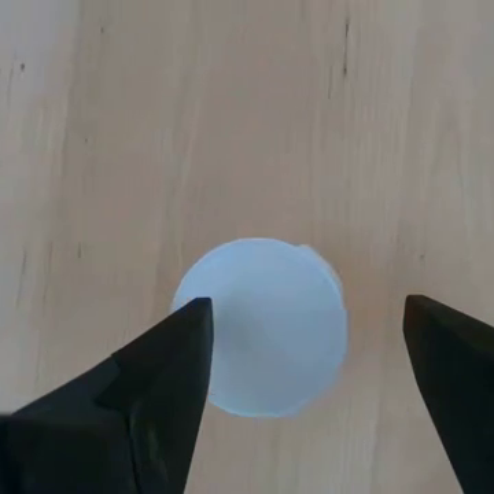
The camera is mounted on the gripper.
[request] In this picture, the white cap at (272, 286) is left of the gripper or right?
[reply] left
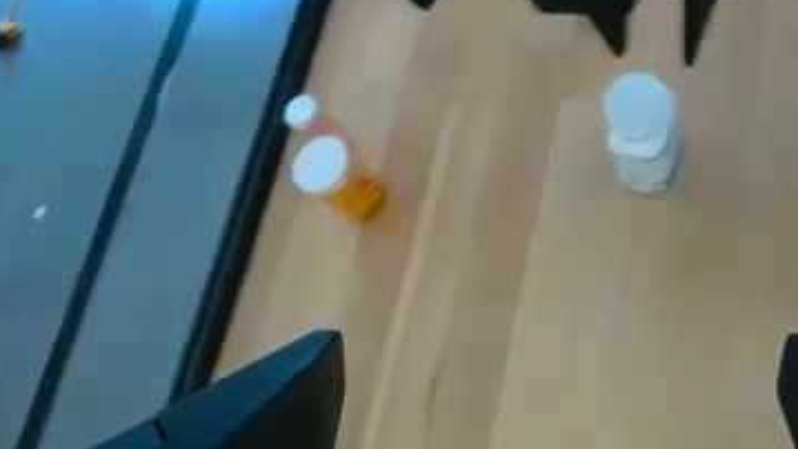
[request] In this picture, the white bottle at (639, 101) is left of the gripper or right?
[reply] right
